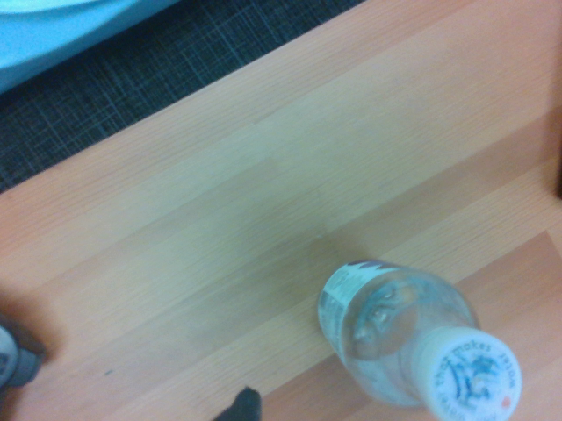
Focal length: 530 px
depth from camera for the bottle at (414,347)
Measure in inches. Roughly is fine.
The depth is 8 in.

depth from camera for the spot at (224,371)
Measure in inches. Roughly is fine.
The depth is 14 in.

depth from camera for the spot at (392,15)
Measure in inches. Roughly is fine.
The depth is 16 in.

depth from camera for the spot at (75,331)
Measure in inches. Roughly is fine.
The depth is 14 in.

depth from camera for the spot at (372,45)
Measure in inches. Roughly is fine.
The depth is 15 in.

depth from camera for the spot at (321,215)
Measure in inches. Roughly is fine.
The depth is 15 in.

